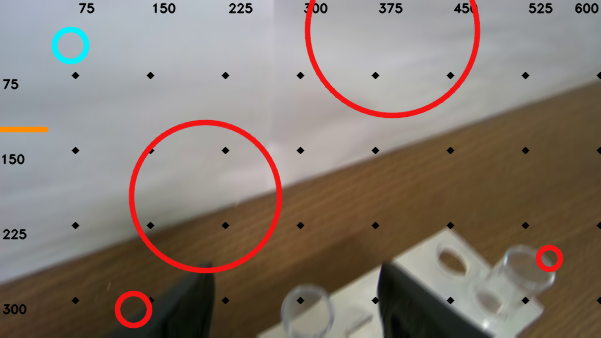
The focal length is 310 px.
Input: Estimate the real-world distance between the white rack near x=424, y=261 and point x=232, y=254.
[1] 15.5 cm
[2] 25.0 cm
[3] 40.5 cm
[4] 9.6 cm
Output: 1
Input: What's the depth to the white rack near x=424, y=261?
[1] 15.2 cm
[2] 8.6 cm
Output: 1
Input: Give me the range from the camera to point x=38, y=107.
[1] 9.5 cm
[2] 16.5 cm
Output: 2
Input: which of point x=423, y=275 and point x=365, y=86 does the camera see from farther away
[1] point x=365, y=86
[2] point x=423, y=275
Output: 1
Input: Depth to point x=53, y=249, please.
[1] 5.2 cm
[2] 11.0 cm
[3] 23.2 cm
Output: 3
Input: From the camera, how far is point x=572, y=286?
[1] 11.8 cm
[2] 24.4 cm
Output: 2
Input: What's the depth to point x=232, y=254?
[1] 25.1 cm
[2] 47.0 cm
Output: 1
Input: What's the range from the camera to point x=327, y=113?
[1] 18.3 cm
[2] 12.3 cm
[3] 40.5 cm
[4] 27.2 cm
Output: 4
